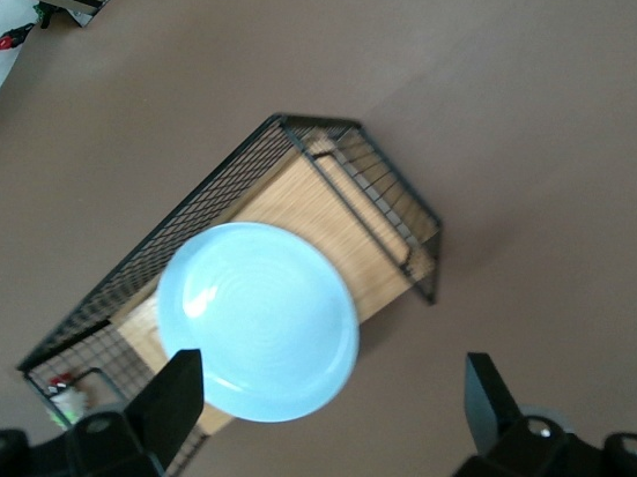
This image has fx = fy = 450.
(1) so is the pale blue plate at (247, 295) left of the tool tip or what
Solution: Yes
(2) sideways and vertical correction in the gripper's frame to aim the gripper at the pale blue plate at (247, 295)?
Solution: 92 mm left; 48 mm down
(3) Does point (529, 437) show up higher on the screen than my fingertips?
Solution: No
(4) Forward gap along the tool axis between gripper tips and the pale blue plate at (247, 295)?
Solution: 223 mm
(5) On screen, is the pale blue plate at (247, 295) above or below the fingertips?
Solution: Above
